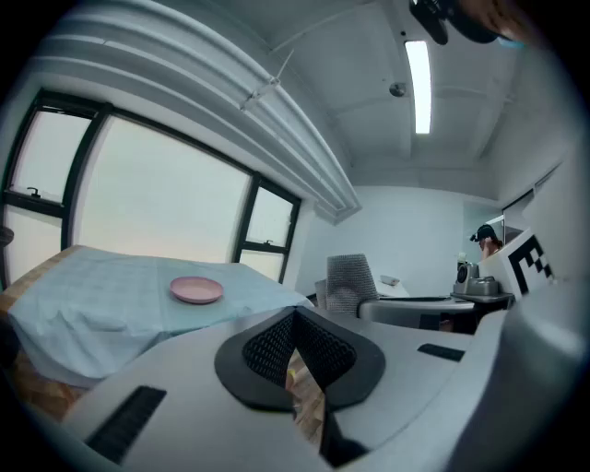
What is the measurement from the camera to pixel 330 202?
8.190 feet

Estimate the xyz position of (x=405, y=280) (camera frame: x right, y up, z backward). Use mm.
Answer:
(1742, -688, -1806)

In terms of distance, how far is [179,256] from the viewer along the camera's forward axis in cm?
111.1

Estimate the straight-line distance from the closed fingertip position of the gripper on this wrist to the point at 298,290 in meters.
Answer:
2.10

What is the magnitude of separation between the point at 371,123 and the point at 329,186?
1.31 m

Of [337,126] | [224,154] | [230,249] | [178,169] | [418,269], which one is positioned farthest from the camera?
[337,126]

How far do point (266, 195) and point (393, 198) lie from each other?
213.0 cm

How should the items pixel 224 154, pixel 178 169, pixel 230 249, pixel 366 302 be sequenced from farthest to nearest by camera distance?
1. pixel 230 249
2. pixel 224 154
3. pixel 178 169
4. pixel 366 302

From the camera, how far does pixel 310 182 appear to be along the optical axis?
1930 millimetres

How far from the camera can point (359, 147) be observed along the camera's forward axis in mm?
2355

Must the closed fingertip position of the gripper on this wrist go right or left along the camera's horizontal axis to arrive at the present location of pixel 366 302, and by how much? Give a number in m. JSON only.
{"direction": "right", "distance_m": 0.064}

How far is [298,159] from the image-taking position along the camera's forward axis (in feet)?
4.90

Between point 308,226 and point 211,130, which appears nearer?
point 211,130

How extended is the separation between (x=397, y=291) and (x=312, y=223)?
1.46 m

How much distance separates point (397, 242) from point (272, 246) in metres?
2.00

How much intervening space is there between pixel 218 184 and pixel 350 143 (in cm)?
249.4

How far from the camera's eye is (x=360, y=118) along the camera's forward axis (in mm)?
1683

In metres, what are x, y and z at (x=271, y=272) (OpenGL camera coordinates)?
(-0.345, -0.533, -2.047)

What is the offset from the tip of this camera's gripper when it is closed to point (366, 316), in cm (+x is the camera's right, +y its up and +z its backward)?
(6.1, -2.3, -0.5)

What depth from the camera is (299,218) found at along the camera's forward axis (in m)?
2.19

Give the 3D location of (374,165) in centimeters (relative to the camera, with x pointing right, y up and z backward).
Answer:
(160.3, 143.5, -238.4)

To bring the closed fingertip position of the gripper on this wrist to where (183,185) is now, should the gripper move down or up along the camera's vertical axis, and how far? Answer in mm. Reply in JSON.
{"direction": "up", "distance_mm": 533}

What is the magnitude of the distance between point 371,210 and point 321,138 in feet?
5.65

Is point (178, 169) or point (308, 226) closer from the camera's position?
point (178, 169)

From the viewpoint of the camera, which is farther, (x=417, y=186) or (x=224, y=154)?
(x=417, y=186)

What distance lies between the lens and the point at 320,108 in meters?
1.69

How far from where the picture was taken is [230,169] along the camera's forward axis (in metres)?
1.38
